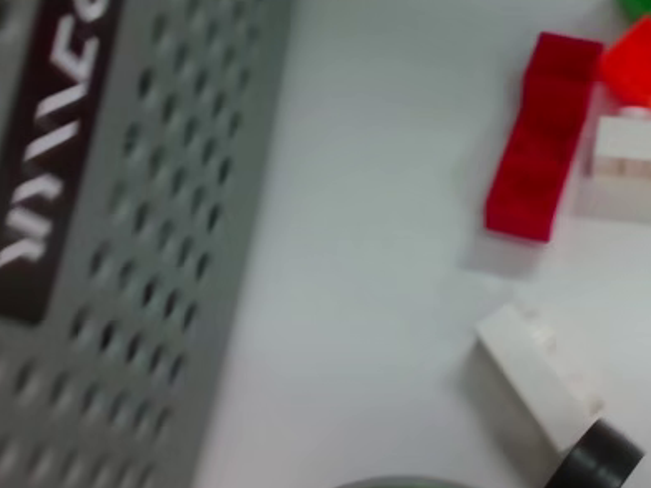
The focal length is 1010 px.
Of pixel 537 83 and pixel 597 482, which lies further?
pixel 537 83

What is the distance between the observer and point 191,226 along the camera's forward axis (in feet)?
0.644

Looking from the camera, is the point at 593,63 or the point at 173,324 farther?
the point at 593,63

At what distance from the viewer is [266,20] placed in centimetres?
22.6

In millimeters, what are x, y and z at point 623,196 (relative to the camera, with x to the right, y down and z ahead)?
(68, -11, 228)

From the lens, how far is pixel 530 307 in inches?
8.85

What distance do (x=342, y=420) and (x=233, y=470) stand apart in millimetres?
26

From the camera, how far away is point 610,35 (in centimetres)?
24.0

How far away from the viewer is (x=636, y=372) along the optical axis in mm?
216

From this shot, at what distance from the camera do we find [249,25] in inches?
8.51

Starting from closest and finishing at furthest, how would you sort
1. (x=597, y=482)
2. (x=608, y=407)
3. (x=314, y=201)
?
1. (x=597, y=482)
2. (x=608, y=407)
3. (x=314, y=201)

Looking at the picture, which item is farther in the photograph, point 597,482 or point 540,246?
point 540,246

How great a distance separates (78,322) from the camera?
159 mm

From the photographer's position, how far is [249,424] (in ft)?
0.754

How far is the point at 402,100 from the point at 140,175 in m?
0.092

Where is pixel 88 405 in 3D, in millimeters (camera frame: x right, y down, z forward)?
(-38, 26, 167)

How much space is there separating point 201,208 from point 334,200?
0.049 metres

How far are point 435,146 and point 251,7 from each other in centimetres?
5.6

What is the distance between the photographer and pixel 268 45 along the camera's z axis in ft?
0.753

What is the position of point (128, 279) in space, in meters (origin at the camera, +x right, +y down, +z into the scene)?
(-0.033, 0.006, 0.174)

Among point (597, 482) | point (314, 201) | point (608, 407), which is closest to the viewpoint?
point (597, 482)

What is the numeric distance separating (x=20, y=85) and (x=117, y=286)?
0.045 metres

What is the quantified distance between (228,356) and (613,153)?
0.098m
